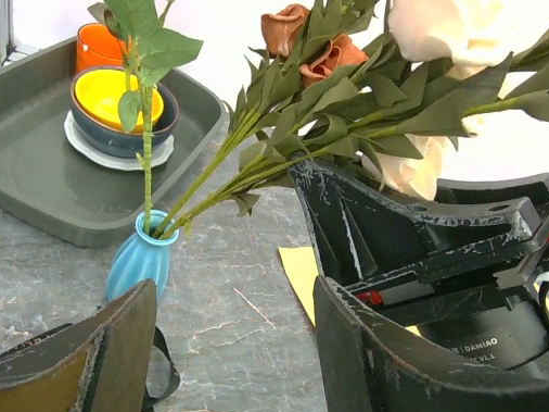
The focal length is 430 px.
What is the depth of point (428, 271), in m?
0.183
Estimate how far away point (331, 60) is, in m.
0.287
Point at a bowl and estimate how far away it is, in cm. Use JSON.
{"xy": [99, 87], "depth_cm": 56.5}
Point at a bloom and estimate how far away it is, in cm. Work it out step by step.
Location: (282, 27)
Edge pixels: (269, 49), (289, 6)
Span in pixels = √((289 - 269)² + (49 - 6)²) = 47 px
Physical span ≈ 3.2 cm
Distance from the camera = focal length × physical span / span in pixels = 430 × 3.2 / 47 = 29.3 cm
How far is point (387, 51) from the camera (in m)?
0.212
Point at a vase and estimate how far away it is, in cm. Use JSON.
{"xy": [142, 259], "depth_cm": 38.2}
